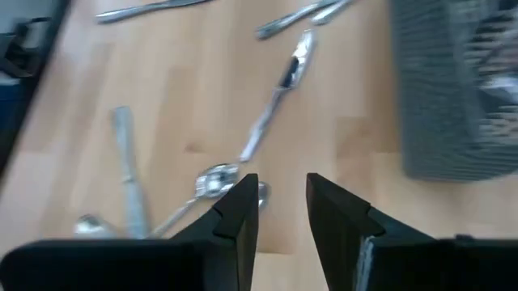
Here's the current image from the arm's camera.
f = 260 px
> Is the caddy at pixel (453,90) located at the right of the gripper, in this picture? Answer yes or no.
Yes
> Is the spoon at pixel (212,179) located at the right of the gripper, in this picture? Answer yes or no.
No
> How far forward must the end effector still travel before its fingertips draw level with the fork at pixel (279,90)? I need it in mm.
269
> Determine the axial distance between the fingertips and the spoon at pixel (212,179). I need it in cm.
18.7
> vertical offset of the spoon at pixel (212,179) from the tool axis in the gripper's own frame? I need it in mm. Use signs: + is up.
-96
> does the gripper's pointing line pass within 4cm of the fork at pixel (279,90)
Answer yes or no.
Yes
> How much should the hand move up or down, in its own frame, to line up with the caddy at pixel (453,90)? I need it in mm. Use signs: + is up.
20
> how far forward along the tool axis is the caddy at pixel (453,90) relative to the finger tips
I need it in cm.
13.6
